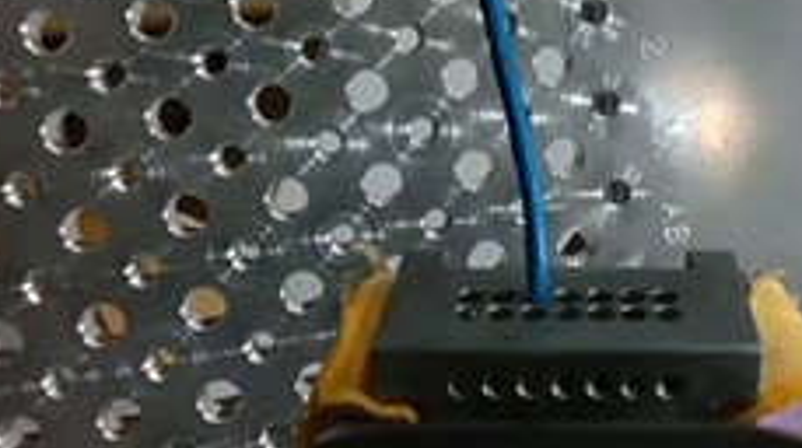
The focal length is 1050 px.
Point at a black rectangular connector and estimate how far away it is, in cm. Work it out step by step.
Location: (642, 351)
Edges: (379, 336), (754, 336)
Size in the image = 754 − 379 = 375 px
True size ≈ 3.9 cm
Depth = focal length × true size / size in the image = 1050 × 3.9 / 375 = 10.9 cm
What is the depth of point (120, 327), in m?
0.216
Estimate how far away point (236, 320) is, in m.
0.220
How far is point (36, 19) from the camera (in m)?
0.208
